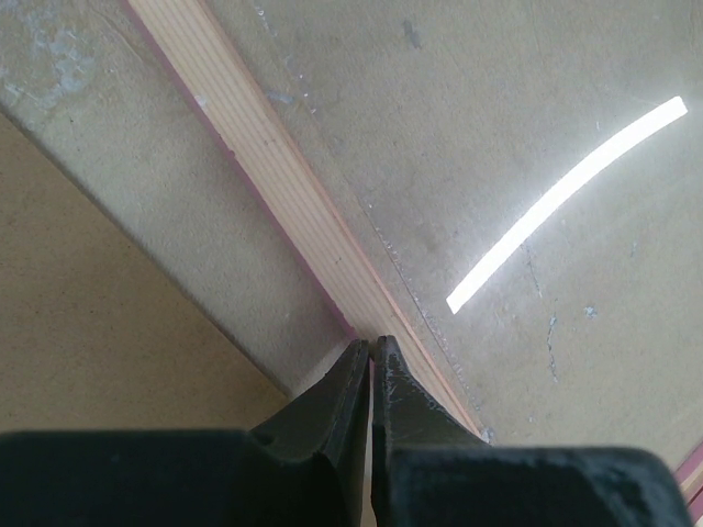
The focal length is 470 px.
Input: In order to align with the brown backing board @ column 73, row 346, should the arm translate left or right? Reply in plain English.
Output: Going by the photo, left.
